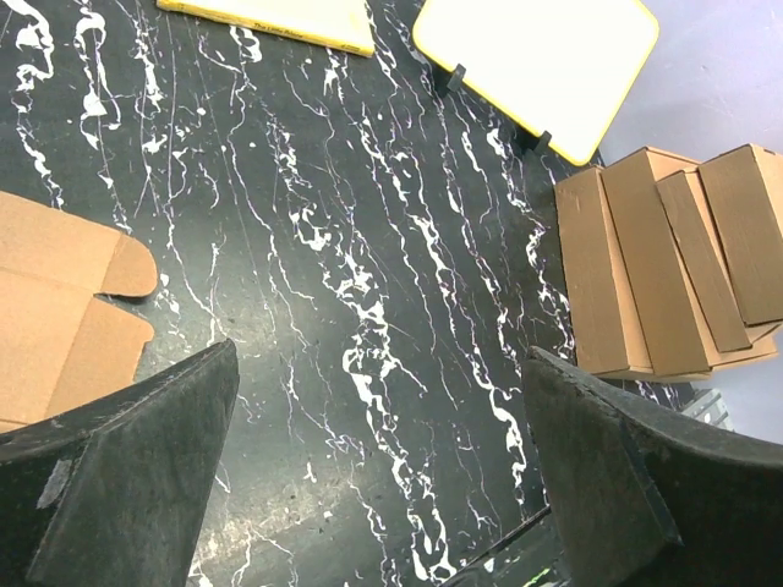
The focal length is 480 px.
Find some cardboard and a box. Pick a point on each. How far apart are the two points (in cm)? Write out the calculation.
Cardboard: pixel (71, 347), depth: about 31.0 cm
Box: pixel (680, 190), depth: about 51.6 cm
Difference across the image: about 54.8 cm
Depth difference = 51.6 - 31.0 = 20.6 cm
Distance = sqrt(difference across the image^2 + depth difference^2) = sqrt(54.8^2 + 20.6^2) = 58.5 cm
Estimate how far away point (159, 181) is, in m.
0.371
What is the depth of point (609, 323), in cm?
55.4
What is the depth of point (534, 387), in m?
0.136
